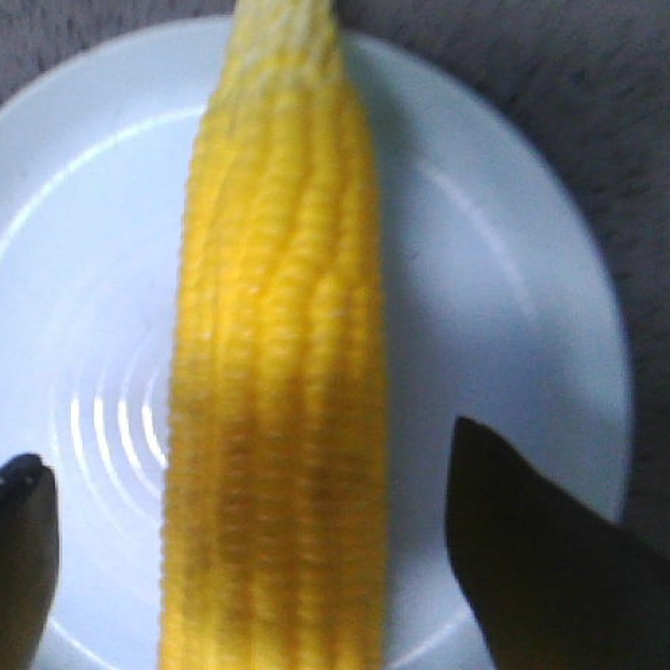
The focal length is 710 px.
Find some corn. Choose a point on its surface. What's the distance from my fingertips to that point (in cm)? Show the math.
Where the fingertips would meet: at (261, 501), depth ≈ 11.7 cm
Corn: at (274, 518), depth ≈ 13.2 cm
Forward = object depth - fingertip depth = 13.2 - 11.7 = 1.5 cm
Right of the fingertips ≈ 0.3 cm
Down from the fingertips ≈ 0.7 cm
Straight-line distance = √(forward² + right² + down²) = √(1.5² + 0.3² + 0.7²) = 1.7 cm
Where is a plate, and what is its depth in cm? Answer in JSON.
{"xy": [23, 336], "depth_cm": 19.5}
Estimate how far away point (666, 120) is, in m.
0.168
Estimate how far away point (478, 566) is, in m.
0.106
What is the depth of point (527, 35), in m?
0.173
